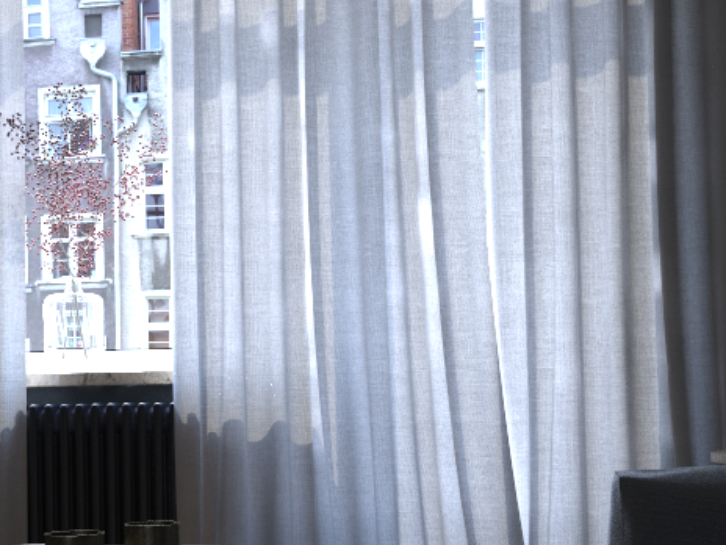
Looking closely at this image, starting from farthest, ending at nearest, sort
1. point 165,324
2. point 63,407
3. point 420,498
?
point 165,324 → point 63,407 → point 420,498

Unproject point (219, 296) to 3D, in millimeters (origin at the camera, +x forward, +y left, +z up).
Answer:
(3827, 395, -68)

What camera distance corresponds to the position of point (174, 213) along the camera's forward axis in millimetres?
3900

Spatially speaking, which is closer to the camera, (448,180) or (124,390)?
(448,180)

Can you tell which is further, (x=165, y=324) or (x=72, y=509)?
(x=165, y=324)

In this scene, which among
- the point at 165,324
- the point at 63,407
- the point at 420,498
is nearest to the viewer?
the point at 420,498

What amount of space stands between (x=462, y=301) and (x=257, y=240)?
592 millimetres

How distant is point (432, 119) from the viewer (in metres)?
3.77

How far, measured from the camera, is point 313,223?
380cm

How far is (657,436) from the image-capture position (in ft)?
11.9

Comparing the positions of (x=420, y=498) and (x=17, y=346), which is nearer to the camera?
(x=420, y=498)

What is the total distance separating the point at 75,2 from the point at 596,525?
2281 millimetres

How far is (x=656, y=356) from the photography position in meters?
3.65

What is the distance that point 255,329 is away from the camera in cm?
380

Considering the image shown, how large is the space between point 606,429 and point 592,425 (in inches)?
1.7

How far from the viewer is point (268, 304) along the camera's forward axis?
3.83 metres

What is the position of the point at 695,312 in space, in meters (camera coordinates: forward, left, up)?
(3.67, -0.87, -0.11)

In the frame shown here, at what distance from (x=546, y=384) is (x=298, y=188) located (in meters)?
0.86

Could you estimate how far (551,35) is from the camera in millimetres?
3805

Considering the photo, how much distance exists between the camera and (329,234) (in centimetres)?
379

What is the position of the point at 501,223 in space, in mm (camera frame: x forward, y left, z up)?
(3764, -373, 131)

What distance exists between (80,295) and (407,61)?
3.88ft

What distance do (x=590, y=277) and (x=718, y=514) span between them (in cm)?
129
